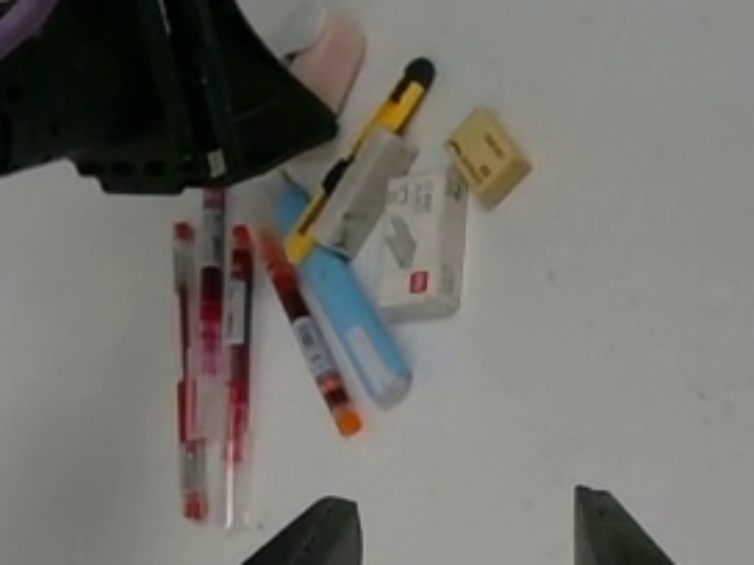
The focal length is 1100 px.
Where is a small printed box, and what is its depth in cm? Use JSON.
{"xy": [422, 236], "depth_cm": 42.8}
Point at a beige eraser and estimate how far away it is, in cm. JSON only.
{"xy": [483, 148], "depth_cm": 42.2}
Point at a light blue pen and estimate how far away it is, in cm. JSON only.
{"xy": [328, 278], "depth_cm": 46.1}
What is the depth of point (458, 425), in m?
0.417
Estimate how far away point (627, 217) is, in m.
0.392
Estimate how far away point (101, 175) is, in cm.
42.4
